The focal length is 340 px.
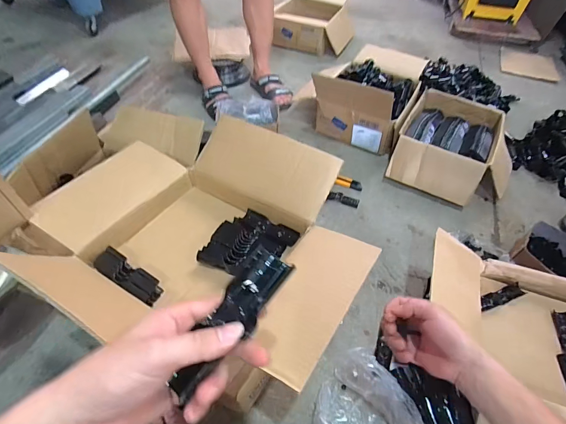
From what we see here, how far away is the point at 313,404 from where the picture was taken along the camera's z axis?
66.3cm

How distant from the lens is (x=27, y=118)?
1176 millimetres

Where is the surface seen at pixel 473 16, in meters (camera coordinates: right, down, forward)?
(1.136, -1.164, 1.925)

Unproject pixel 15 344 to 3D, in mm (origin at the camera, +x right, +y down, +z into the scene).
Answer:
(-550, 276, 762)

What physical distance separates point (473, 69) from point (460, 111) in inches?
17.12

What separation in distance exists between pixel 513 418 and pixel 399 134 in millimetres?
876

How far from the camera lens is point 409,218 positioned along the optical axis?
0.982 m

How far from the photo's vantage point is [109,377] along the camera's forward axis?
231 mm

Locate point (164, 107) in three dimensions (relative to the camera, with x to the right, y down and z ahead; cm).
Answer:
(-48.2, -43.2, 145.8)

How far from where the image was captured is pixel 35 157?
758mm

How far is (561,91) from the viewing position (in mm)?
1608

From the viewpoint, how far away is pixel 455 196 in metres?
1.009

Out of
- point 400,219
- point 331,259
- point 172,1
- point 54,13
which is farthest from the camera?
point 54,13

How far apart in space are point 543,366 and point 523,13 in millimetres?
2069

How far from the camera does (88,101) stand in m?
1.278

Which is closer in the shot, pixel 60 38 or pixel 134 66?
pixel 134 66

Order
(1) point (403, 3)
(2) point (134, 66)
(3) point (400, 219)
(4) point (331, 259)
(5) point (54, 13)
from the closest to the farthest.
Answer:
(4) point (331, 259), (3) point (400, 219), (2) point (134, 66), (5) point (54, 13), (1) point (403, 3)

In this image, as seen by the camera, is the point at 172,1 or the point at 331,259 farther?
the point at 172,1

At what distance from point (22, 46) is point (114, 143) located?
3.870 feet

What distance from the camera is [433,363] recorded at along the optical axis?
0.418 metres

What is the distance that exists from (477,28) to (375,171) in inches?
58.50

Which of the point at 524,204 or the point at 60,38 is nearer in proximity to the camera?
the point at 524,204

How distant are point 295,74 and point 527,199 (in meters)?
1.038
